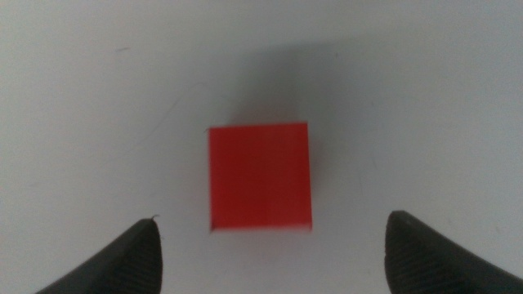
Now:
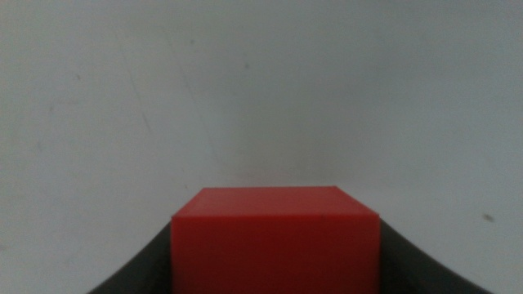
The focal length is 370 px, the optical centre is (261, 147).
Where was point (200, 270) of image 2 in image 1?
moved
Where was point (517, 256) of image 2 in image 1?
out of view
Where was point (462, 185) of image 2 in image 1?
out of view
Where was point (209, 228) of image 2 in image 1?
moved
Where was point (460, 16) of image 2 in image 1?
out of view
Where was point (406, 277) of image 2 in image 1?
on the gripper
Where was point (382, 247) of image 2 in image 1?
on the gripper
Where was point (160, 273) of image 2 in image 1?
on the gripper
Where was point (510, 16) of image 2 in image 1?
out of view
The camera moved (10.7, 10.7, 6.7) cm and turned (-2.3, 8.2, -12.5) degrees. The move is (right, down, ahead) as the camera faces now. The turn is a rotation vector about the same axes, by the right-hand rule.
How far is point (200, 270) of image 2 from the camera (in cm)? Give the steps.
Match in image 1: it moved, so can't triangulate
Depth by eye ≈ 9.8 cm
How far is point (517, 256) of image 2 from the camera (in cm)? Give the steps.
Match in image 1: out of view, so can't triangulate
Depth by eye ≈ 19.2 cm
